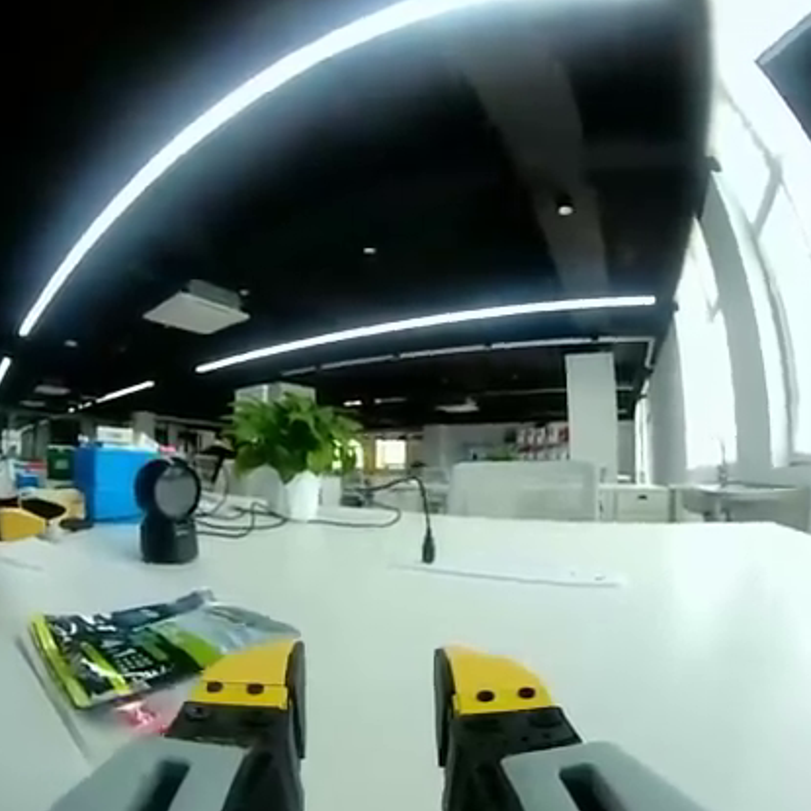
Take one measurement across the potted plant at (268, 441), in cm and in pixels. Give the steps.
Real size ≈ 26.6 cm
Opposite edges: (231, 423), (329, 472)
Size in the image = sqrt((329 - 231)^2 + (472 - 423)^2) = 110 px
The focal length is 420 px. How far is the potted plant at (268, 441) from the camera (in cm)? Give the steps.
Distance = focal length * real size / size in the image = 420 * 26.6 / 110 = 101.6 cm
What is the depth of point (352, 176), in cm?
234.6
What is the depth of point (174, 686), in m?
0.17
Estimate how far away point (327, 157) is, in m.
2.14
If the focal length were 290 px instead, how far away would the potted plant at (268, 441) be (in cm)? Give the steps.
Distance = focal length * real size / size in the image = 290 * 26.6 / 110 = 70.1 cm
